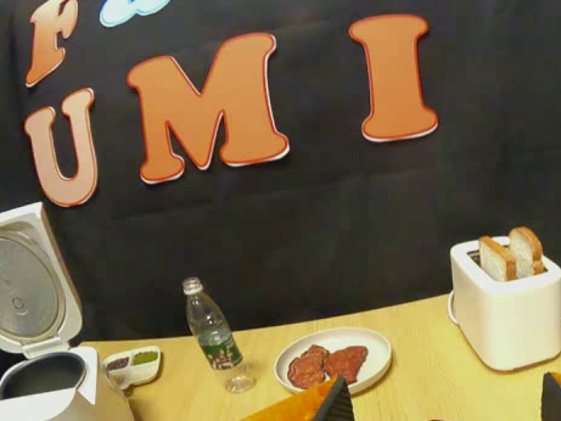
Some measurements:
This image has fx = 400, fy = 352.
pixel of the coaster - Not in this picture.
point (265, 76) depth from viewpoint - 797 millimetres.
d(point (138, 285), point (211, 386)) - 424 millimetres.
toaster visible - True.
